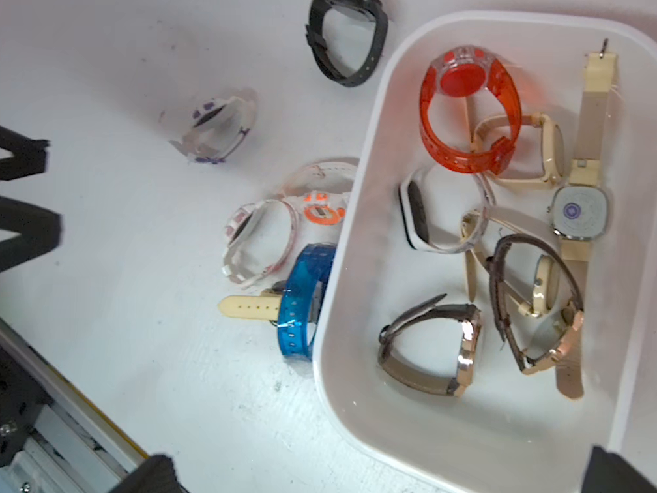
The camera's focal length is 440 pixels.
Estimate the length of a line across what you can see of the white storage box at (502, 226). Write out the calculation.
Real size ≈ 24.9 cm
Edges: (449, 490), (546, 15)
Apparent size = √((546 − 449)² + (490 − 15)²) = 485 px
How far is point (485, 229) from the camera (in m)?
0.30
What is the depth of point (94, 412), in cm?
38.0
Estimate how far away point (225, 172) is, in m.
0.37
